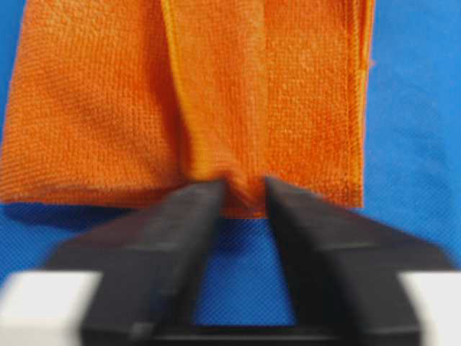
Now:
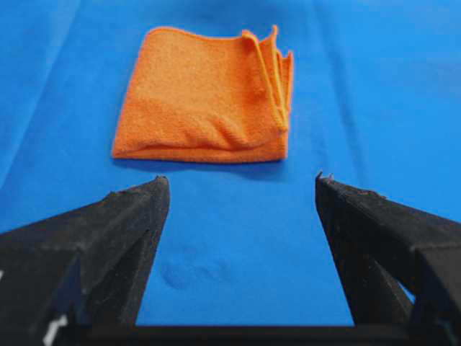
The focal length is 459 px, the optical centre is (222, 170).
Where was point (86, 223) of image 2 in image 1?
on the gripper
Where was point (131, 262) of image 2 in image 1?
on the gripper
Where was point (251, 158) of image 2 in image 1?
hidden
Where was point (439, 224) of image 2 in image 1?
on the gripper
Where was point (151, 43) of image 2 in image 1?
out of view
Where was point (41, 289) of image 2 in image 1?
on the gripper
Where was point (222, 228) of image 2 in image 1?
out of view
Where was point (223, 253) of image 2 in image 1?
out of view
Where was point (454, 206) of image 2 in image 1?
out of view
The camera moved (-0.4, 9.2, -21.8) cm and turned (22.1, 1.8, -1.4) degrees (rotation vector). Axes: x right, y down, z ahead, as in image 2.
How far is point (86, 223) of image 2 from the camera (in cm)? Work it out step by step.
Same point in image 1: it moves with the camera, so can't triangulate
Depth by eye ≈ 11.0 cm
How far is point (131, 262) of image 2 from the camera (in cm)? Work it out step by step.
Same point in image 1: it moves with the camera, so can't triangulate
Depth by eye ≈ 13.6 cm
